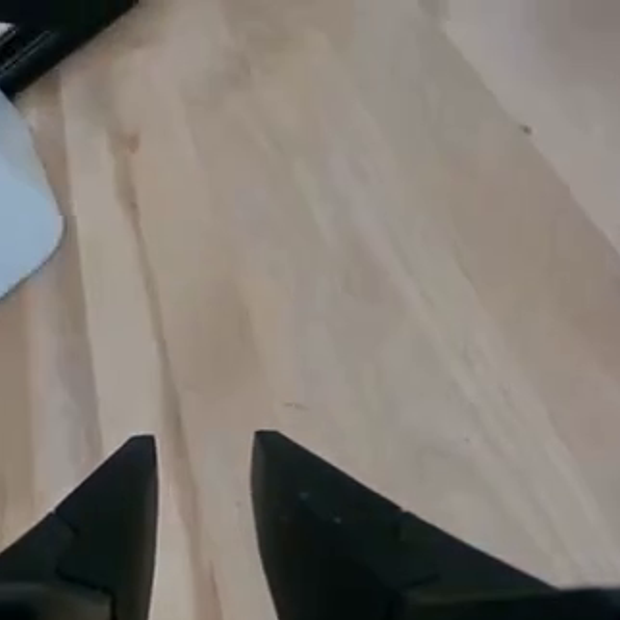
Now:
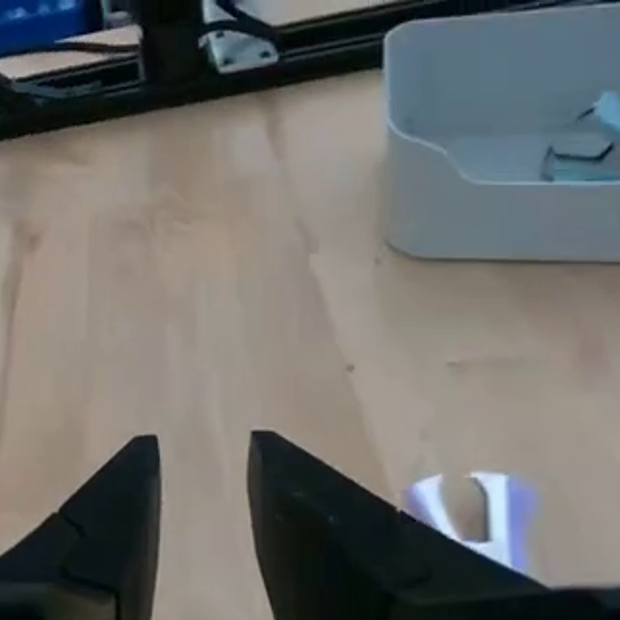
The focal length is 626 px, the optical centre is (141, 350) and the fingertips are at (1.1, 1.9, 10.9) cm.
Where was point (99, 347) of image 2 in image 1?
[231, 213]
